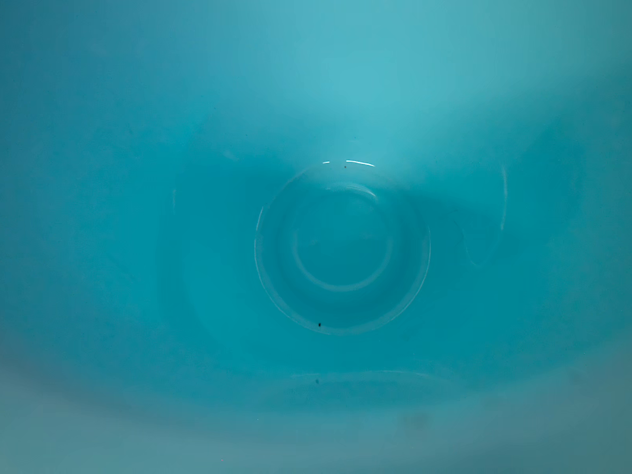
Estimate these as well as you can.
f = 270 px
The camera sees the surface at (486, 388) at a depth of 81 millimetres.
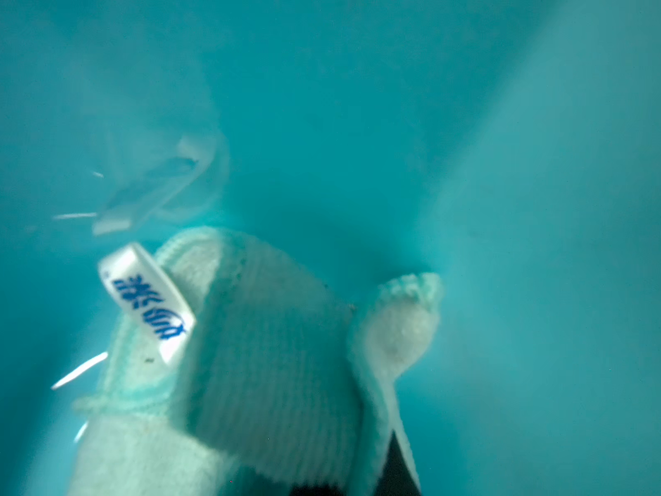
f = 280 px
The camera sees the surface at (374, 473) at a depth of 61 millimetres.
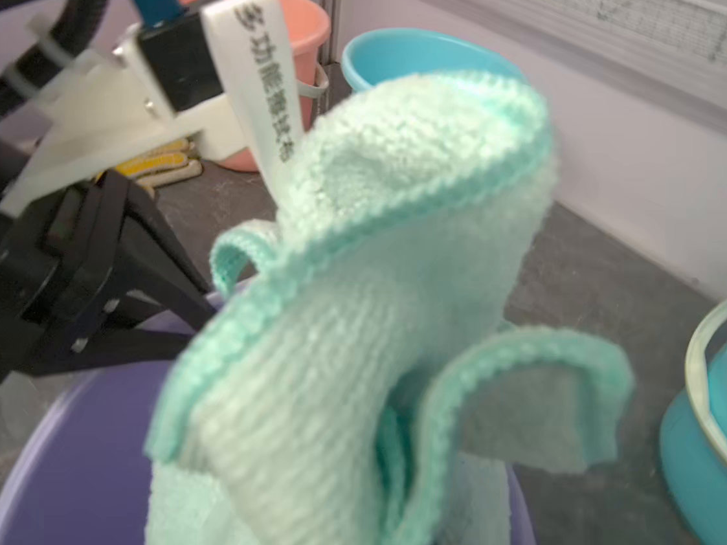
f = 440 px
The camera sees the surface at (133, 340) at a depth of 187 millimetres.
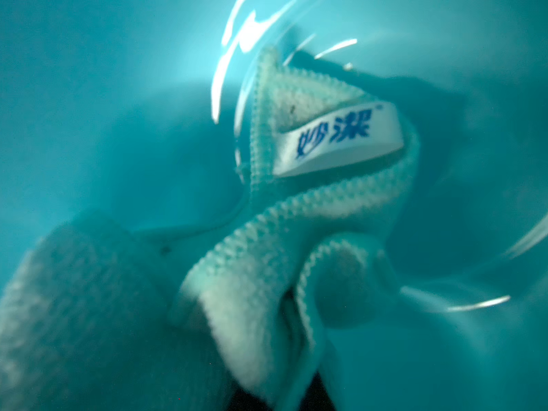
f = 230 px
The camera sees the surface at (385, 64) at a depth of 66 millimetres.
